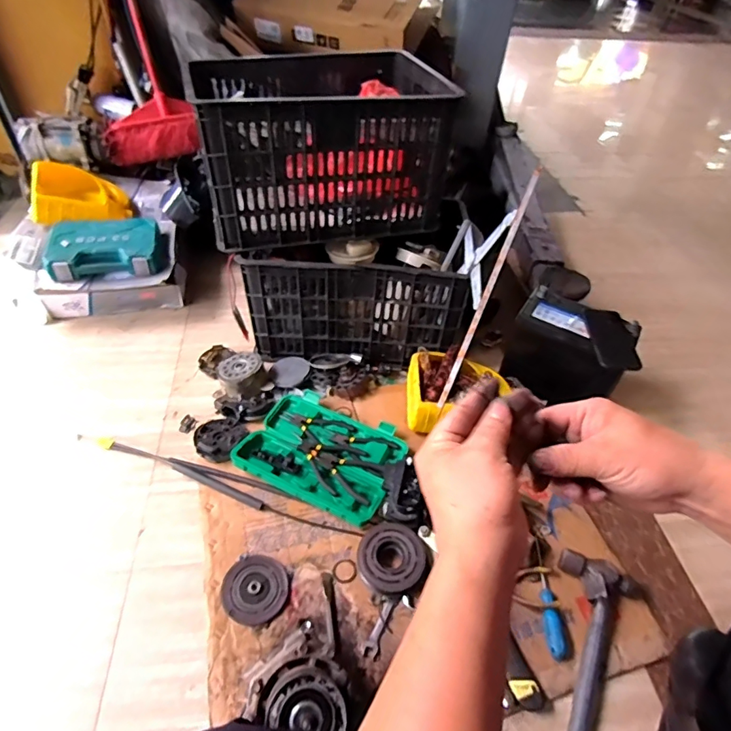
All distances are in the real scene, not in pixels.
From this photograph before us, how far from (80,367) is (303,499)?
2.243 ft

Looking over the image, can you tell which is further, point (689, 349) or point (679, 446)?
point (689, 349)

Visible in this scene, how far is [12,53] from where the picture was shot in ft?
5.478

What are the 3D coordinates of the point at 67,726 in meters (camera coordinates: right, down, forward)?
(-0.419, 0.506, 0.665)

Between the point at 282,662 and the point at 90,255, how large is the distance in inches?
41.18

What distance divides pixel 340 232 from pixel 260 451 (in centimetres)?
48.6

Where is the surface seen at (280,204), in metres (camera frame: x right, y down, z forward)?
(-0.170, -0.324, 0.951)

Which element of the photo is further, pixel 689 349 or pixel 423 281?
pixel 689 349

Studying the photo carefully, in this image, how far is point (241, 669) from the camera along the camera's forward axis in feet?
2.310

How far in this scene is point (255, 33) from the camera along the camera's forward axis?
163.7 cm

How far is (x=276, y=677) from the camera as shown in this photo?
569mm

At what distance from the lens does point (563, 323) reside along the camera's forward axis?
0.990 metres

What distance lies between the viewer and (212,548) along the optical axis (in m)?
0.821

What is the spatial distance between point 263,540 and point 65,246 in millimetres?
887

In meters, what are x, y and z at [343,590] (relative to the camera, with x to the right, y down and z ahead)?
(-0.036, 0.368, 0.775)

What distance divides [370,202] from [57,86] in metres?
1.580

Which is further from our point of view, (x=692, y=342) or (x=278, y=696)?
(x=692, y=342)

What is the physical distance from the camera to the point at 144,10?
1463mm

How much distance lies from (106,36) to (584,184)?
76.59 inches

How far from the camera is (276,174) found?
90.6 centimetres

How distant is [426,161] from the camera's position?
95.6 cm

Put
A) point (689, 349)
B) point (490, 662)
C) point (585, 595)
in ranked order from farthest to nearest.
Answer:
point (689, 349) > point (585, 595) > point (490, 662)

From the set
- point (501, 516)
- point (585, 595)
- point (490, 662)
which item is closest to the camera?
point (490, 662)
